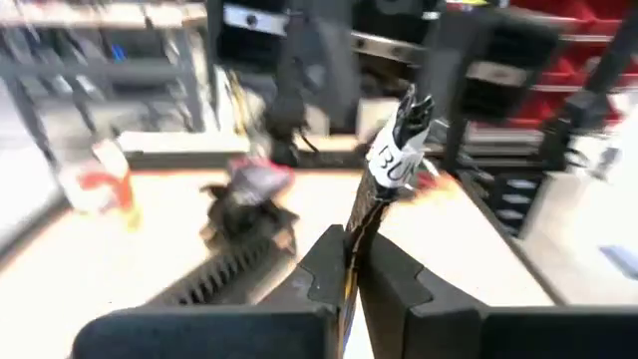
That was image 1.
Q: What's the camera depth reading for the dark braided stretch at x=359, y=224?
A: 83 millimeters
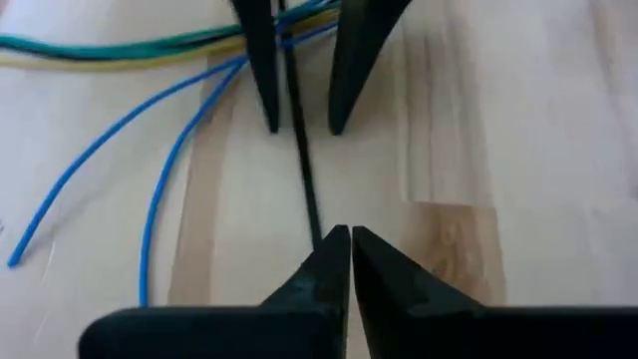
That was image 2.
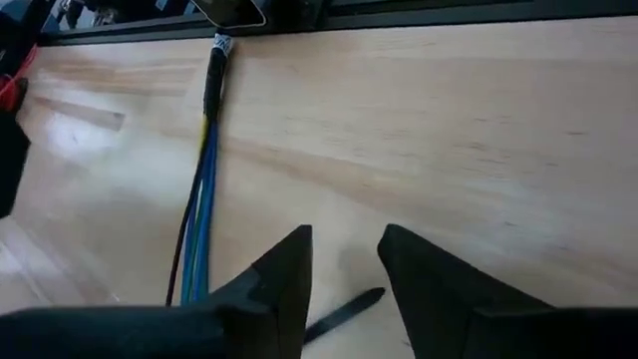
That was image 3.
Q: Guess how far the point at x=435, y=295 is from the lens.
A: 71 millimeters
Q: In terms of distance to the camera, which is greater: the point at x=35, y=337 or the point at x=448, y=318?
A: The point at x=448, y=318
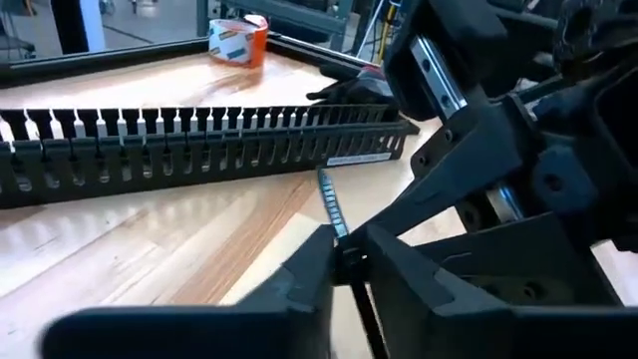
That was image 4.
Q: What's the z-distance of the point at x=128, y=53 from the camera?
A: 445 millimeters
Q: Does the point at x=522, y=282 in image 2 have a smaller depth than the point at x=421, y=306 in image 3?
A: No
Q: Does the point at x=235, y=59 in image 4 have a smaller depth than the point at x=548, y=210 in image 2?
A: No
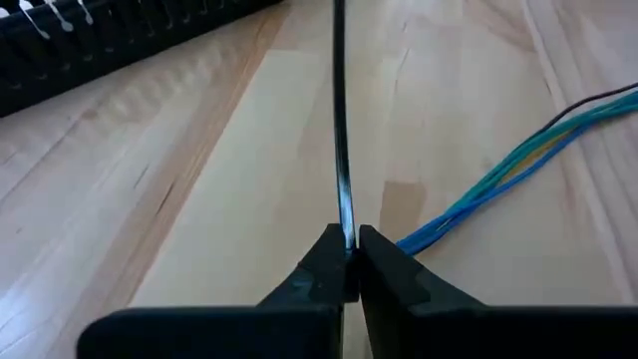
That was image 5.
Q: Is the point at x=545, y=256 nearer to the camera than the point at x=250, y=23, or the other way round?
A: The point at x=545, y=256
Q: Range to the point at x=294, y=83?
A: 207 millimeters
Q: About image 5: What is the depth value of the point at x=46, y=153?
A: 179 millimeters
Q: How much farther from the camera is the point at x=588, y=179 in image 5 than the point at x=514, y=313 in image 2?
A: 120 millimeters
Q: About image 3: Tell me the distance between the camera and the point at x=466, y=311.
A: 59 millimeters
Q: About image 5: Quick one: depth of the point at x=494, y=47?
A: 223 millimeters
